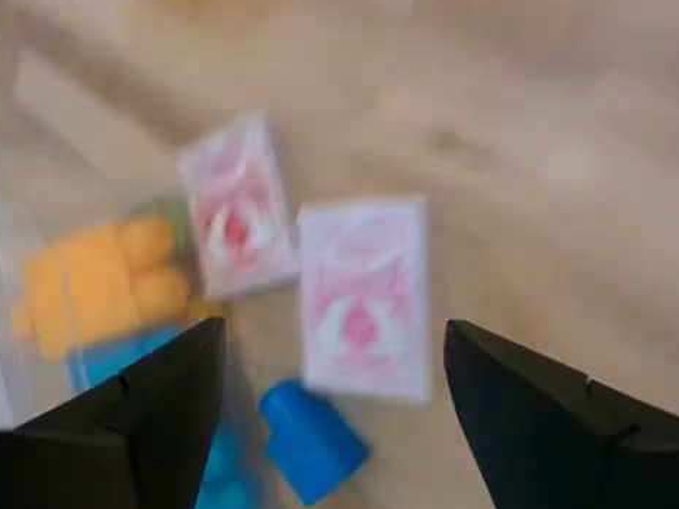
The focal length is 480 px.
Q1. aim check on the pink-white card at (x=361, y=237), tolerance 5 centimeters
Answer yes or no.
A1. yes

Q2. From the camera, how far is the pink-white card at (x=361, y=237)? I need it in centimetres.
A2. about 23 centimeters

